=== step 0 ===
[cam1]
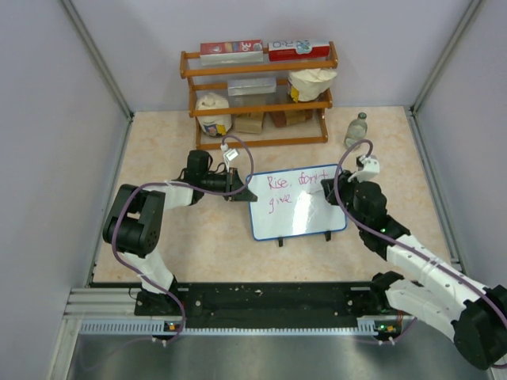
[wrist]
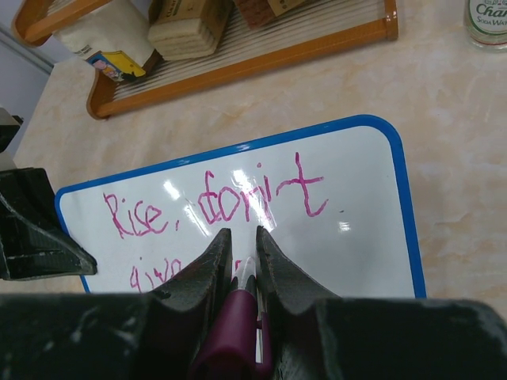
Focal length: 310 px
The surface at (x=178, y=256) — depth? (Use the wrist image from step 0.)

Its depth is about 9.7 in.

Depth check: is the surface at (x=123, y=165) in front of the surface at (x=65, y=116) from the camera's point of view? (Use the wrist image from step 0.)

Yes

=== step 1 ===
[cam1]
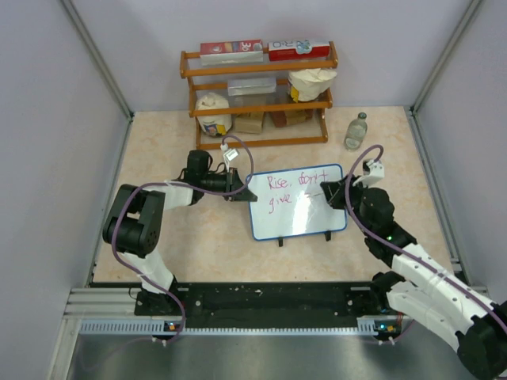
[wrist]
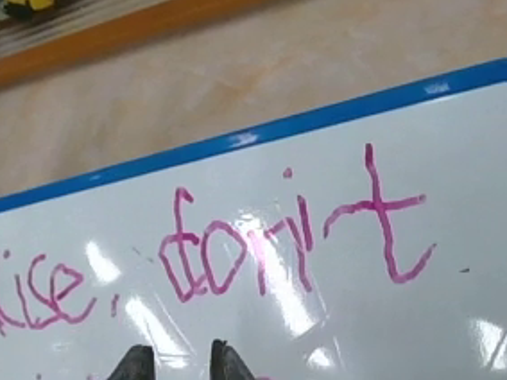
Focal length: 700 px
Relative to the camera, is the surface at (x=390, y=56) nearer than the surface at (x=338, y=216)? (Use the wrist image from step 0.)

No

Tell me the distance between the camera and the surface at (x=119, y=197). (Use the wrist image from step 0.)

Estimated at 10.1 in.

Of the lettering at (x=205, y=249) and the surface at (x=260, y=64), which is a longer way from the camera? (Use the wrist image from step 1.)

The surface at (x=260, y=64) is the more distant one.

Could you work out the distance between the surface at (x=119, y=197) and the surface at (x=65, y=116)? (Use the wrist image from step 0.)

Just about 19.7 in.

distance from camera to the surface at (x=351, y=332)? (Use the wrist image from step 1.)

Estimated at 8.4 in.

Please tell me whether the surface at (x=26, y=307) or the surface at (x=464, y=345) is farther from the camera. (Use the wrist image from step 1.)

the surface at (x=26, y=307)

